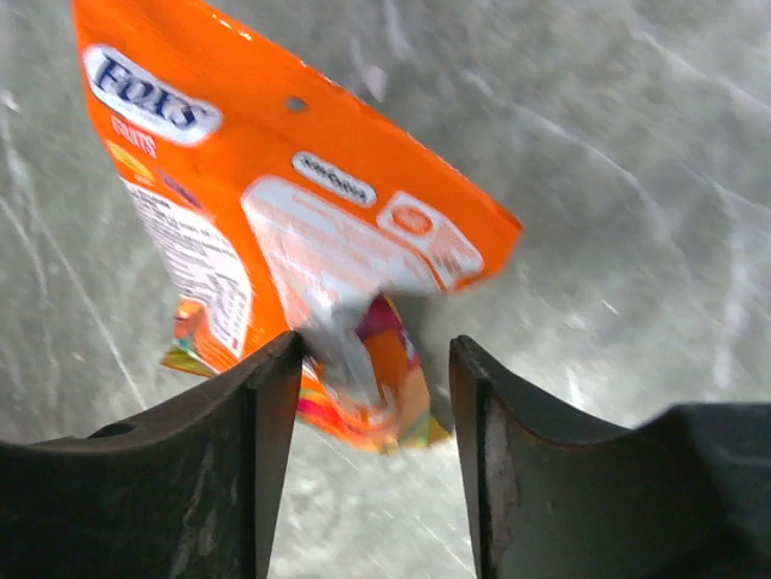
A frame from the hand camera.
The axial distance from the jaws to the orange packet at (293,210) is 1.0 cm.
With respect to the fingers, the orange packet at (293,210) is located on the left.
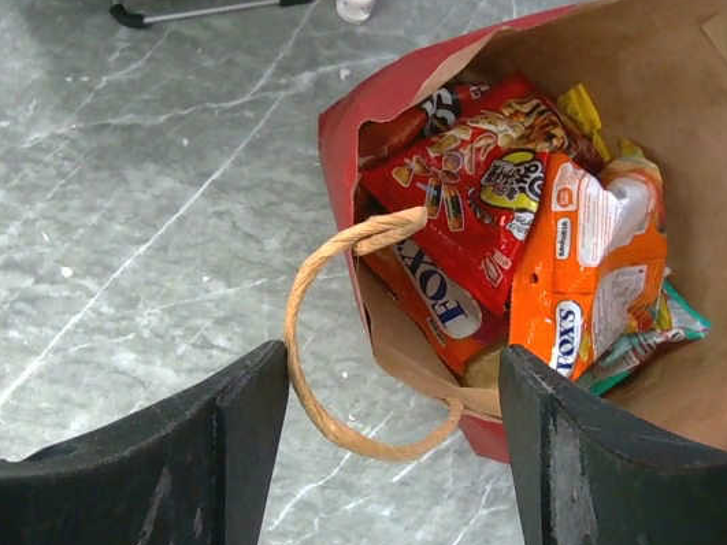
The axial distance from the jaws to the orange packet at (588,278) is 9.8 cm.
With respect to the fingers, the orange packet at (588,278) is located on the right.
